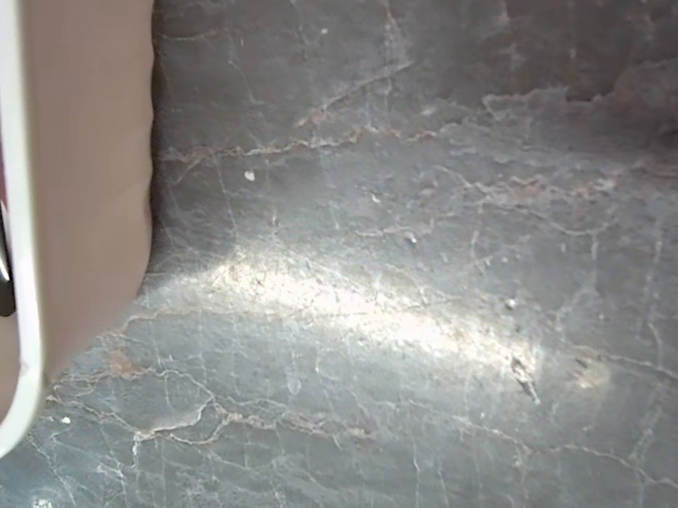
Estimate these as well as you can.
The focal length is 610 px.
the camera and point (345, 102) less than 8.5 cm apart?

no

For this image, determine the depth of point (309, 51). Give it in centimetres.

about 16.3 cm

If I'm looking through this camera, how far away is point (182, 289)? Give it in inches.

about 7.9 in

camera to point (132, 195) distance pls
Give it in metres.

about 0.172 m

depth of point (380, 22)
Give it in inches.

about 6.1 in

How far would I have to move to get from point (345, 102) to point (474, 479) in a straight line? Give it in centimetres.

about 11.5 cm

